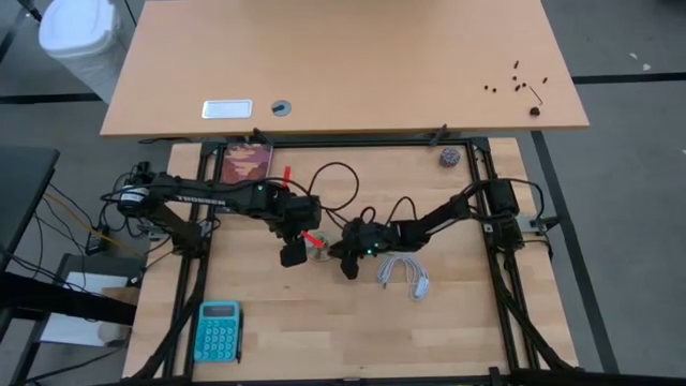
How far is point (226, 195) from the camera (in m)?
0.67
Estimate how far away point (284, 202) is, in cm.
72.0
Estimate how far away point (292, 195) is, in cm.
87.0
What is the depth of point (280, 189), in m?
0.73
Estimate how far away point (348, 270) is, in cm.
89.1
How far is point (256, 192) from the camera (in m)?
0.68
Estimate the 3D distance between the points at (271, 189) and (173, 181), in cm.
18.6
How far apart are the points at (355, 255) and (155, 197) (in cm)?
51.2
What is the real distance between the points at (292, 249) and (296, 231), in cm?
4.4
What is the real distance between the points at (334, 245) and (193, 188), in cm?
46.3
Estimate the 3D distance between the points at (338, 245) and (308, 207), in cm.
31.9
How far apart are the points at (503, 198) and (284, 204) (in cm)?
44.9
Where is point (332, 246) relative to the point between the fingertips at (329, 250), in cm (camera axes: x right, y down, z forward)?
0.9, -1.3, 0.0
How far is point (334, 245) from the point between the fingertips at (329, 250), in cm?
2.3
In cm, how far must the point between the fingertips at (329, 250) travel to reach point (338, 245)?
3.1
